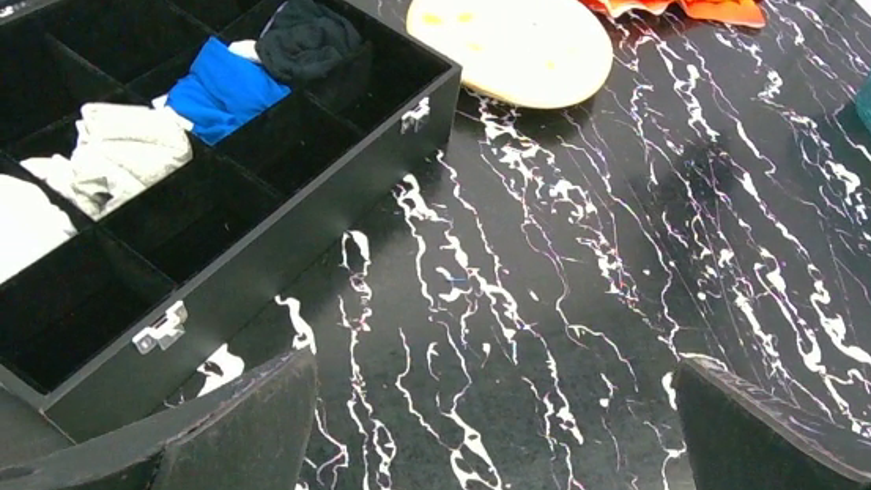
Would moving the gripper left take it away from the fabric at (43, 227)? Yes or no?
no

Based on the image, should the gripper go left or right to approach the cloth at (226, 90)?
left

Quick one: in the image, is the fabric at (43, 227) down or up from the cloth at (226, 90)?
down

